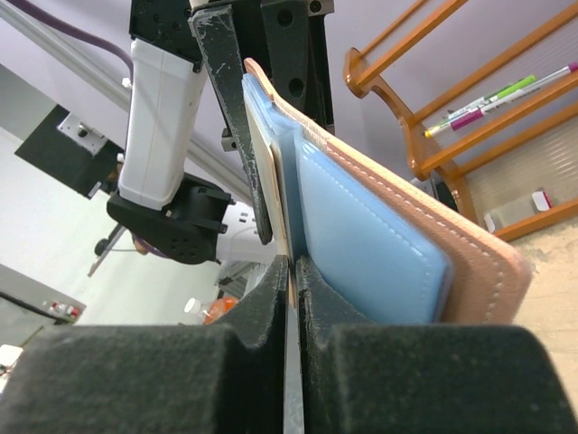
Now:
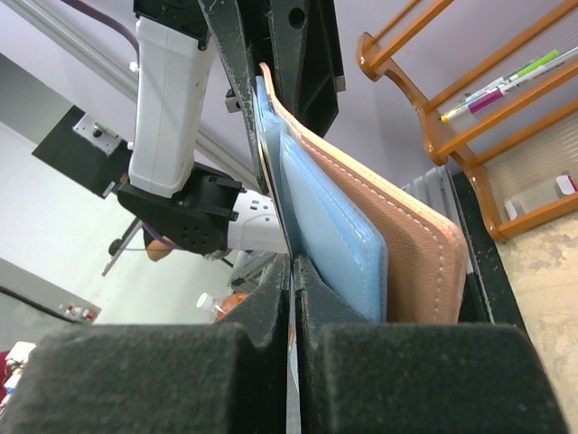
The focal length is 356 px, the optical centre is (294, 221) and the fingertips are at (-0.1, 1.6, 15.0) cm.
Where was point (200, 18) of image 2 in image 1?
[195, 43]
